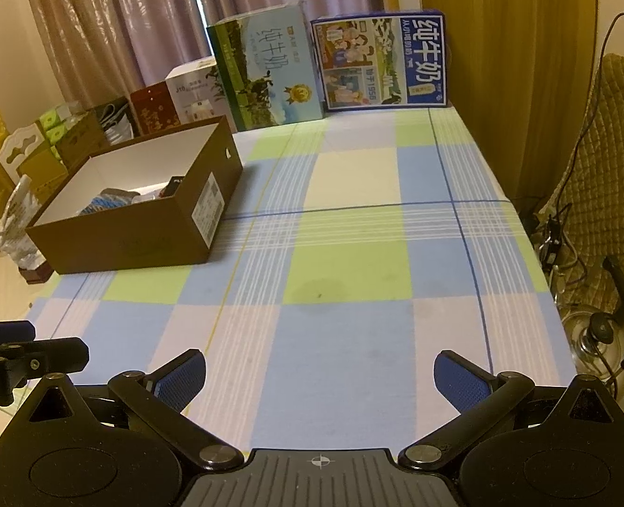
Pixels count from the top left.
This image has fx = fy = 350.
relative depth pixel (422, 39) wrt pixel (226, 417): 30 centimetres
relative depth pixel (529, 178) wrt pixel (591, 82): 32 centimetres
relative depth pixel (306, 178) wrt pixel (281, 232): 9 centimetres
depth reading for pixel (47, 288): 51 centimetres
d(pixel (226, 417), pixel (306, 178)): 40 centimetres
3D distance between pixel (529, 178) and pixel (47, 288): 124 centimetres
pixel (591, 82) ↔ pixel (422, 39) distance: 46 centimetres
